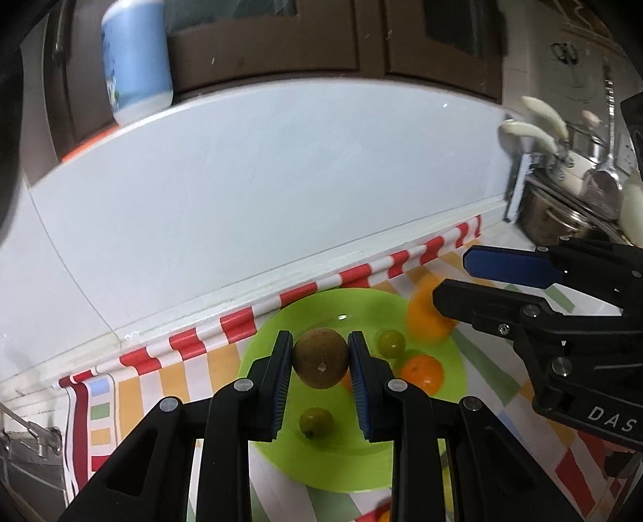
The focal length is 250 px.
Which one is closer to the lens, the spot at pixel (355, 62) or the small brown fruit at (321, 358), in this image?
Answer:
The small brown fruit at (321, 358).
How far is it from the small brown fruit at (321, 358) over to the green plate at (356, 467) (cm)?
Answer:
~13.4 cm.
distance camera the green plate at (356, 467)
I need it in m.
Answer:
~0.147 m.
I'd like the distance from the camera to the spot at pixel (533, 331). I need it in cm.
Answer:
~6.0 cm.
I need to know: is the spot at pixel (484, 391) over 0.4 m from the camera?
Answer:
No.
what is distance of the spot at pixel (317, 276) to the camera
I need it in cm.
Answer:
~28.6 cm.
